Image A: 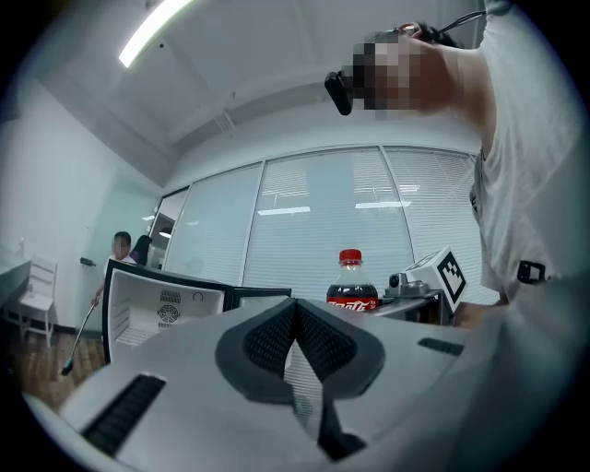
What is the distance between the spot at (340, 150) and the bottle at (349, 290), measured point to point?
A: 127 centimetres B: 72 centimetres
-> A
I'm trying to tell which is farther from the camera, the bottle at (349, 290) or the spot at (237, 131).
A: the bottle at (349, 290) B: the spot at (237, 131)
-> B
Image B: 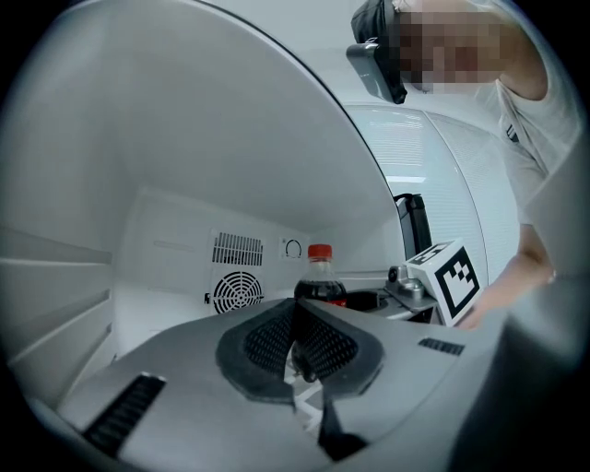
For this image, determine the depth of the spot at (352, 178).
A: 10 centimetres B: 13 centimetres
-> B
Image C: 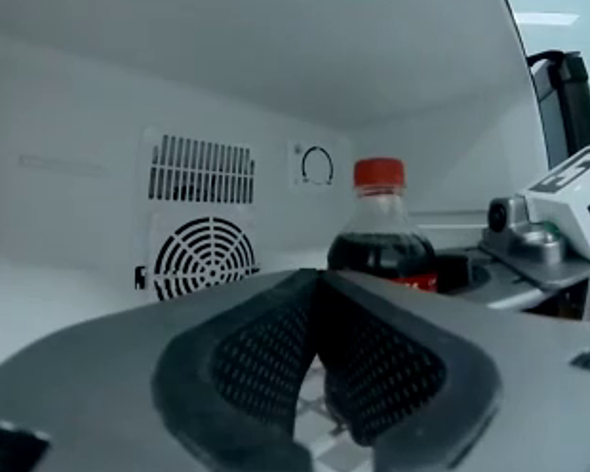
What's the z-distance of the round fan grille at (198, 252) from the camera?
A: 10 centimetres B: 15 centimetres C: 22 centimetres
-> C
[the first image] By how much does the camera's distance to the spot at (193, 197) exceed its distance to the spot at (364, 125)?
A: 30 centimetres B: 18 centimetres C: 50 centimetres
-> A
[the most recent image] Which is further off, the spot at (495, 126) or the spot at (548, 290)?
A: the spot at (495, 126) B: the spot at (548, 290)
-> A
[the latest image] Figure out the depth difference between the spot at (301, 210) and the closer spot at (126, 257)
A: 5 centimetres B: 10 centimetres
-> B
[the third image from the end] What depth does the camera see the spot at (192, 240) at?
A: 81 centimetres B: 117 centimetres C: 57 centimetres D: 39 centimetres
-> B
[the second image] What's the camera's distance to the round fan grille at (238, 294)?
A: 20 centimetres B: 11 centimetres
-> A
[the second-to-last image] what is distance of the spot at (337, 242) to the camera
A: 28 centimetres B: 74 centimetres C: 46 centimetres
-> A
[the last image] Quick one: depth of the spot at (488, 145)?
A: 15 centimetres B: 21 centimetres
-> B
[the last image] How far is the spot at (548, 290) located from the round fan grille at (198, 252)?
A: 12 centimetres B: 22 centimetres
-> B
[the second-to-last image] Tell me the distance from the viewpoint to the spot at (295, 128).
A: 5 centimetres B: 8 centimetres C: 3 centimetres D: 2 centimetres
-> B
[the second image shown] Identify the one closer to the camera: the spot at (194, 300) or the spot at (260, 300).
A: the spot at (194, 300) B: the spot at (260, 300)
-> A
